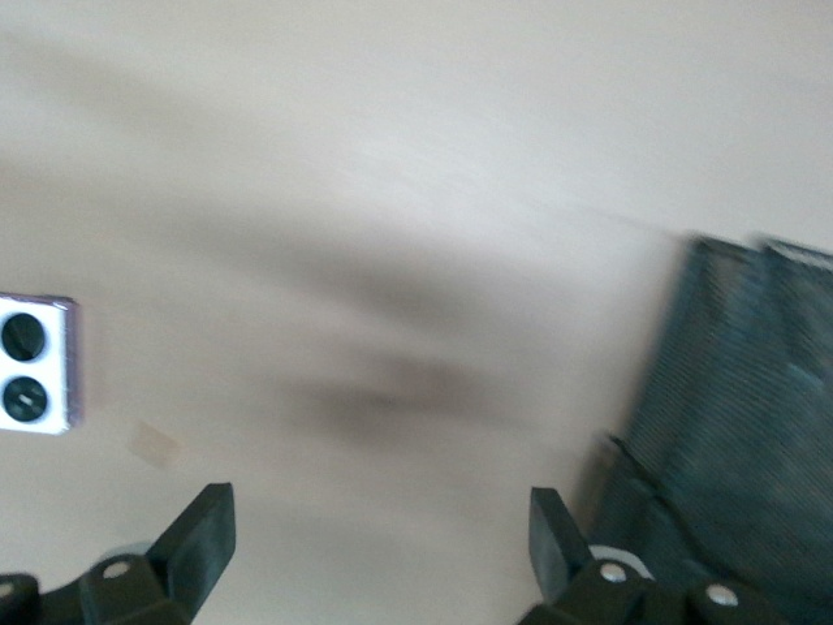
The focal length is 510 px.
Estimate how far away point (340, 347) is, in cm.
31.8
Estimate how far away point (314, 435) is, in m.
0.329
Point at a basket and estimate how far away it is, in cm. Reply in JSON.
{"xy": [742, 417], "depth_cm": 21.1}
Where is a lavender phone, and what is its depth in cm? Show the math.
Pixel: (33, 366)
Opposite edges: (40, 297), (40, 432)
Size in pixels = 432 − 297 = 135 px
Real size ≈ 8.8 cm
Distance = focal length × real size ÷ size in pixels = 510 × 8.8 ÷ 135 = 33.2 cm
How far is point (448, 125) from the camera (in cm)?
29.4
